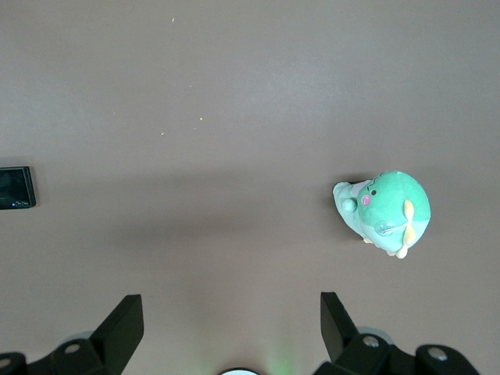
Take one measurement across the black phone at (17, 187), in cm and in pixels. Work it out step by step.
Real size ≈ 8.4 cm
Opposite edges: (17, 167), (17, 208)
Apparent size = 208 − 167 = 41 px
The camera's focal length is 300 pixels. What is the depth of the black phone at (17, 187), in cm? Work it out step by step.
Distance from the camera = focal length × real size / apparent size = 300 × 8.4 / 41 = 61.5 cm
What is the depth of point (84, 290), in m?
0.65
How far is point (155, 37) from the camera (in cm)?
54.9
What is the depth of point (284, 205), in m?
0.61
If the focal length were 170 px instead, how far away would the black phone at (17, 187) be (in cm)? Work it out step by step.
Distance from the camera = focal length × real size / apparent size = 170 × 8.4 / 41 = 34.8 cm
